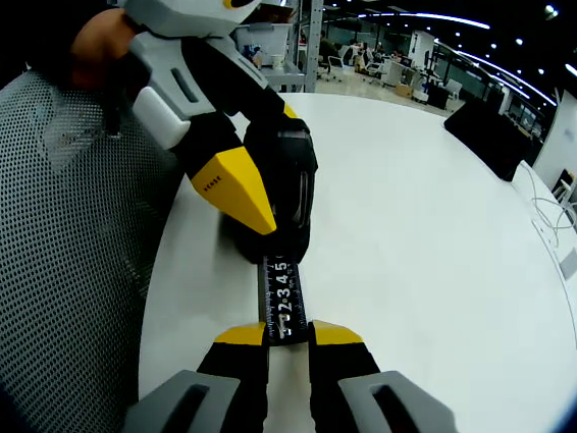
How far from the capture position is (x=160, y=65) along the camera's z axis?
0.06m

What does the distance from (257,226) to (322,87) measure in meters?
3.65

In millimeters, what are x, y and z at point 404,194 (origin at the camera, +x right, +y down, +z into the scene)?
(129, -26, 217)

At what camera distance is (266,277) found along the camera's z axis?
0.13 metres

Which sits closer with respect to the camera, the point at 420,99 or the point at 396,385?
the point at 396,385

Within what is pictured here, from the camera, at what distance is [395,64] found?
11.193 ft

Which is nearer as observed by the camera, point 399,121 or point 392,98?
point 399,121

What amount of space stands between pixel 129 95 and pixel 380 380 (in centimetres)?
14.6

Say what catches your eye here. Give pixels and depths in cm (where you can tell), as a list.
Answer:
- tape measure (296, 167): 11.8 cm
- mesh-backed office chair (50, 248)
- metal shelving rack (313, 16)
- blade (281, 289): 12.7 cm

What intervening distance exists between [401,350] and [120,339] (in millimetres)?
200

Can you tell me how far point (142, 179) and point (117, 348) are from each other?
152mm

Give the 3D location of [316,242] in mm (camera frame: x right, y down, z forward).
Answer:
(22, 21, 169)

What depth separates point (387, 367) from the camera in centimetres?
10.3

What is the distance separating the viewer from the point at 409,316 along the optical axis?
127 mm

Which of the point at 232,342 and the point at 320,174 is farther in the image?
the point at 320,174

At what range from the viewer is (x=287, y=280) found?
132 mm

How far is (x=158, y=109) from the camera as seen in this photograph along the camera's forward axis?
6.4 centimetres

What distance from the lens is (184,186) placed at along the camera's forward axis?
0.685 ft
